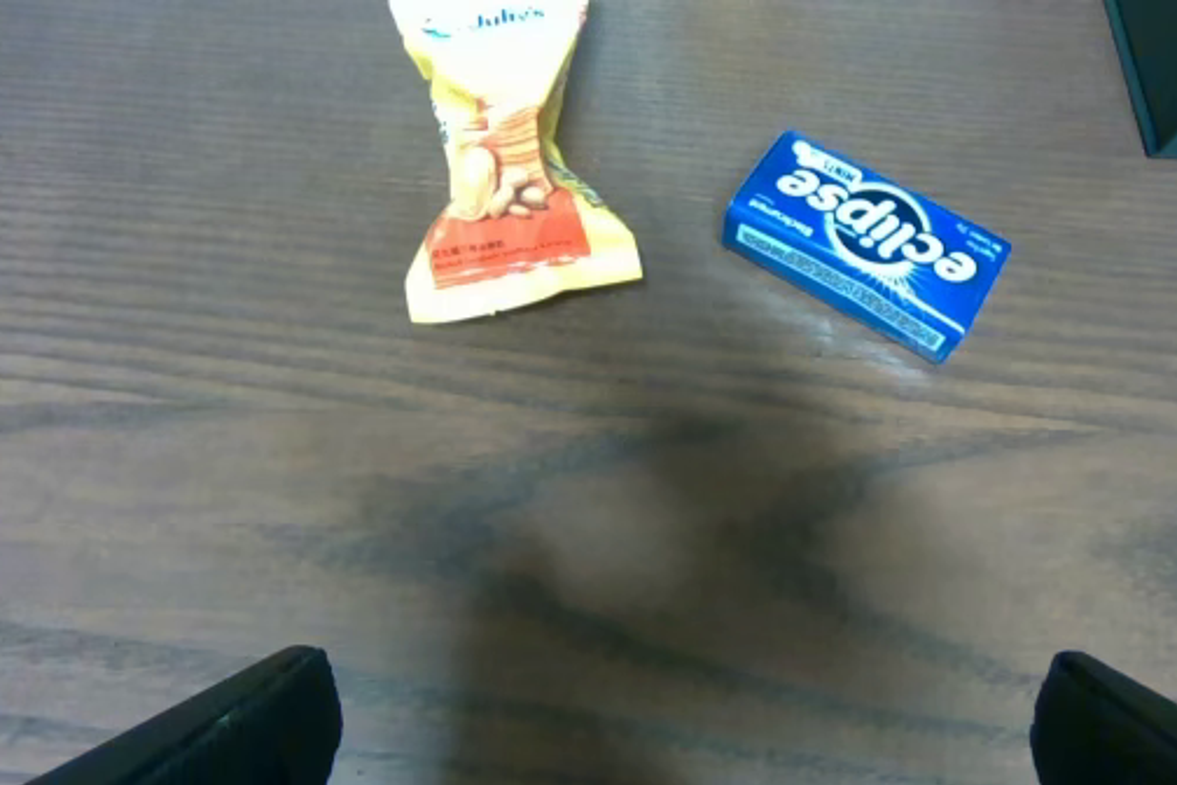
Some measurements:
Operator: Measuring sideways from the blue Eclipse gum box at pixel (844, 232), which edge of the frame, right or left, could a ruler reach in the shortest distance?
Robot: Right.
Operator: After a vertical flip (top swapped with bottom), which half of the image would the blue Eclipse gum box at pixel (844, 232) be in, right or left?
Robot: Right.
